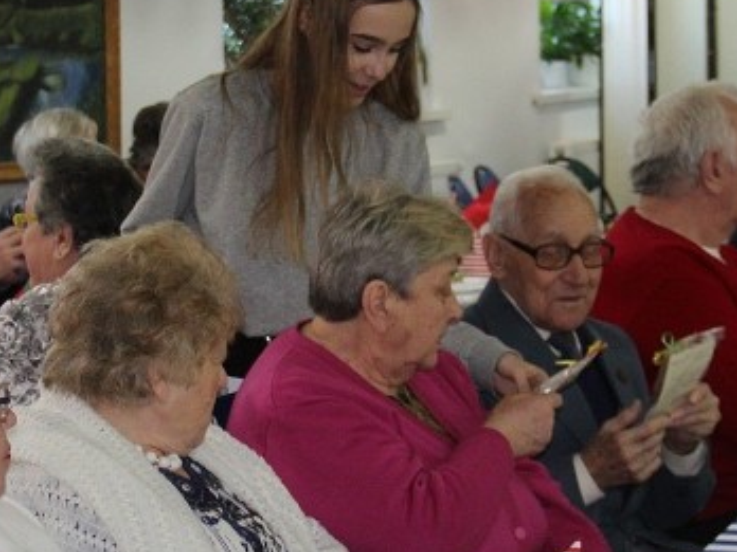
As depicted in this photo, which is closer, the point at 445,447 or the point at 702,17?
the point at 445,447

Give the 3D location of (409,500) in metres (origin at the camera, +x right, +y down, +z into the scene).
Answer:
(0.06, 0.32, 3.07)

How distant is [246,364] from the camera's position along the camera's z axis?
4.18m

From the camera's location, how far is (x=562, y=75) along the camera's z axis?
10527 millimetres

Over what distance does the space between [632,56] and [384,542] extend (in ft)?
20.9

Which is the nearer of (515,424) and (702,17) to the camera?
(515,424)

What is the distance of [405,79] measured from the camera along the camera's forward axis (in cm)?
411

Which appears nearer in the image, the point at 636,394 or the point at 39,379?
the point at 39,379

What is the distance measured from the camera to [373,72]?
392 centimetres

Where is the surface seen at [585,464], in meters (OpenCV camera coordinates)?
(0.38, 0.33, 3.78)

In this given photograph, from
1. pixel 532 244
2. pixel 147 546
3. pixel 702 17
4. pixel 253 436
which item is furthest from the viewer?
pixel 702 17

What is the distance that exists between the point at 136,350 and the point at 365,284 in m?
0.56

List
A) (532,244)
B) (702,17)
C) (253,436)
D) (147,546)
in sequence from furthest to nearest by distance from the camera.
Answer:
(702,17) > (532,244) > (253,436) > (147,546)

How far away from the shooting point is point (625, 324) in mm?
4190

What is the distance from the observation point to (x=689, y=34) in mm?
9129

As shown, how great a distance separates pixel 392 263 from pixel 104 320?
0.58 m

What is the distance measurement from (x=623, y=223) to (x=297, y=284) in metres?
0.68

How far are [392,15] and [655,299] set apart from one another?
30.7 inches

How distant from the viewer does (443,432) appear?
3.38m

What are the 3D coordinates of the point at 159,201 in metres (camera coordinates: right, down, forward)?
(-0.39, -0.14, 4.06)

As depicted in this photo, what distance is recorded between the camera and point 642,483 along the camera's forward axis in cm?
401

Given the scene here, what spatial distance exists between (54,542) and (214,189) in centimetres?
154

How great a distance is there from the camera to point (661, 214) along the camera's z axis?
4.24 m
